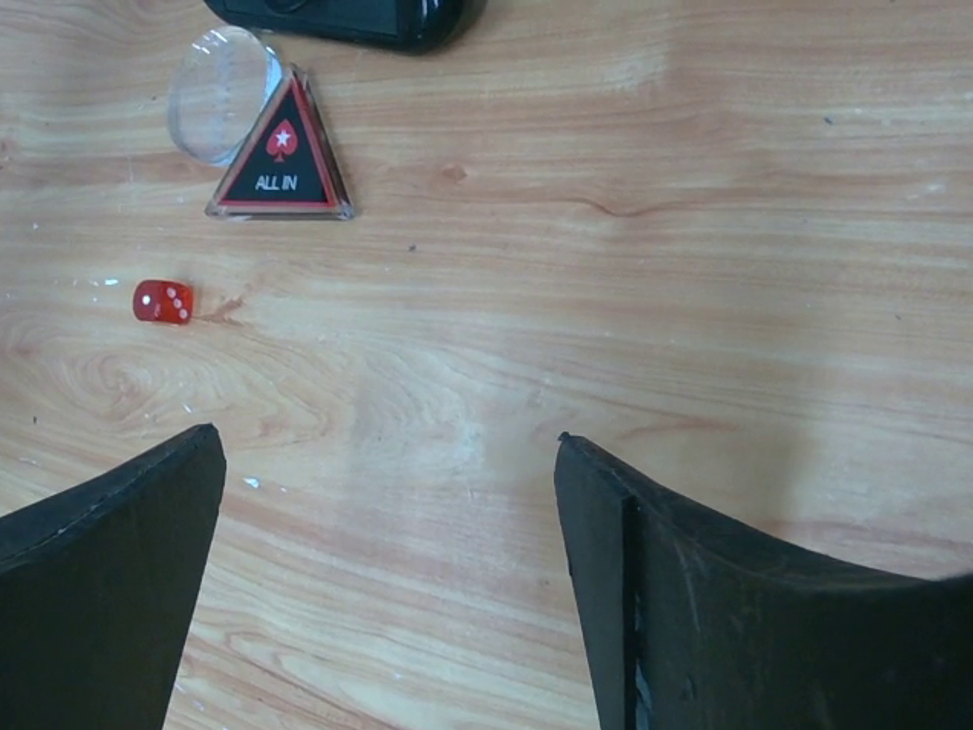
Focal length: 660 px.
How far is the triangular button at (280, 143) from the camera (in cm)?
27.0
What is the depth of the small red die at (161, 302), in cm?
26.2
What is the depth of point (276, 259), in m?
0.26
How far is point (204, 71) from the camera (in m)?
0.28
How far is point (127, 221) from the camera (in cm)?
30.6
